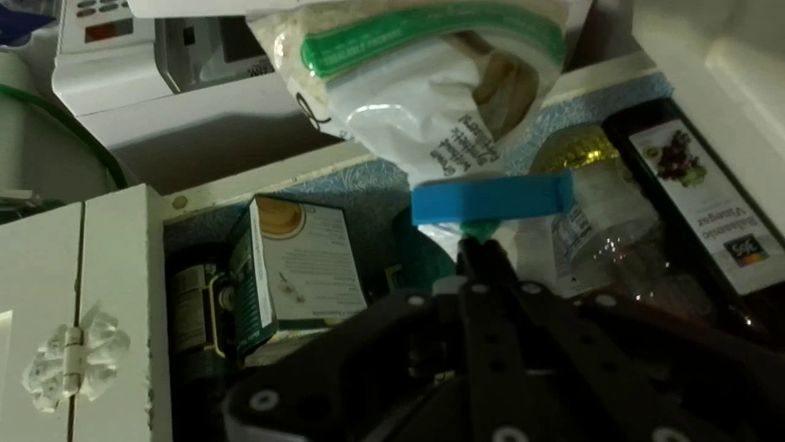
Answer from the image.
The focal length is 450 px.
The blue clip is at a depth of 6.0 in.
Lengthwise, the blue clip comes in at around 2.1 in.
The physical width of the blue clip comes out to 0.5 in.
